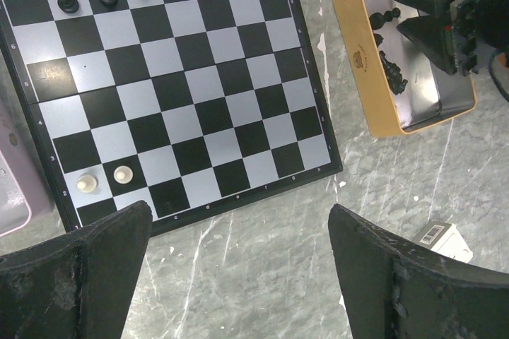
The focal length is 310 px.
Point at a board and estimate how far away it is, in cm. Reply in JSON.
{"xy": [169, 87], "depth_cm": 28.7}
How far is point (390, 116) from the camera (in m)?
0.33
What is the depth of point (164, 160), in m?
0.29
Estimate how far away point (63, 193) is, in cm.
26.5
